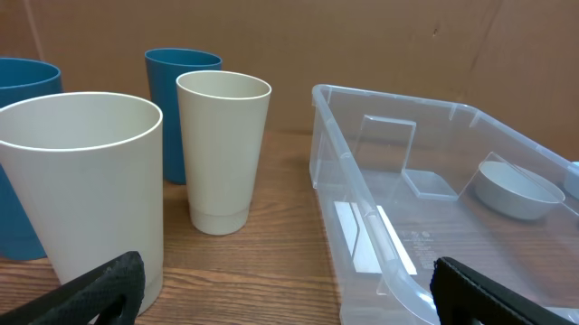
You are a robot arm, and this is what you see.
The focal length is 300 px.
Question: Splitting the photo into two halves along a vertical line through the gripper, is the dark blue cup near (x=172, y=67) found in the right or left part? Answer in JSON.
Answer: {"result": "left"}

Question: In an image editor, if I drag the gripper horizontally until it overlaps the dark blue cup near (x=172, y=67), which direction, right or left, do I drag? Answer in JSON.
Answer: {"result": "left"}

